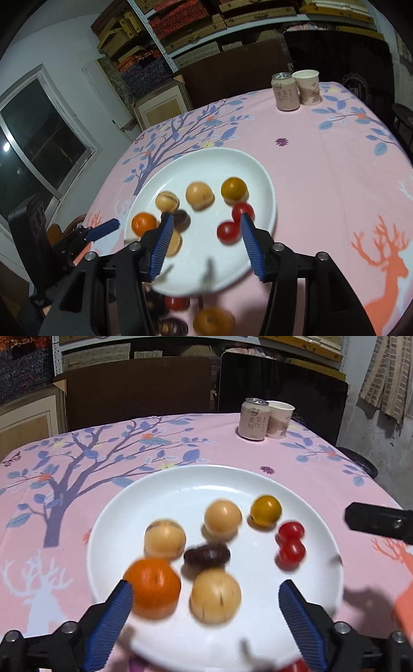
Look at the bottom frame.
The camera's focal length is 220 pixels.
Can you see whether the point at (284, 411) or the round white plate at pixel (316, 520) is farther from the camera?
Looks like the point at (284, 411).

Identify the one closer to the camera: the point at (361, 419) or the dark purple fruit at pixel (207, 556).
Going with the dark purple fruit at pixel (207, 556).

Would you say the point at (274, 357) or the point at (23, 587) is farther from the camera?
The point at (274, 357) lies farther out.

If you measured from the camera, would the point at (212, 339) or the point at (20, 485) be closer?
Closer: the point at (20, 485)

Is the point at (392, 560) less than 60 cm out from the lens?
yes

